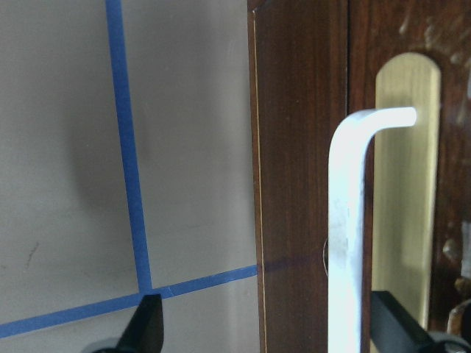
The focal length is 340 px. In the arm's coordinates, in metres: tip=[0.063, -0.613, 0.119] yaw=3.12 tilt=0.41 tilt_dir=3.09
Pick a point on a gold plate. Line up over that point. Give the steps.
Gold plate: pixel (401, 206)
Going straight down, the gripper lands at: (193, 233)
Error right in the picture ≈ 0.047 m
Error up in the picture ≈ 0.047 m
Picture right, in the arm's axes = (cos(yaw), sin(yaw)) = (cos(3.12), sin(3.12)) = (-1.000, 0.022)
Picture up, in the arm's axes = (-sin(yaw), cos(yaw)) = (-0.022, -1.000)
Move = error right × picture right + error up × picture up = 0.047 × (-1.000, 0.022) + 0.047 × (-0.022, -1.000) = (-0.048, -0.046) m
Goal = tip + move = (0.063, -0.613) + (-0.048, -0.046) = (0.015, -0.659) m
Length of the move = √((-0.048)² + (-0.046)²) = 0.066 m
Lined up before the move (within 0.02 m)? 0.066 ≥ 0.02, so no
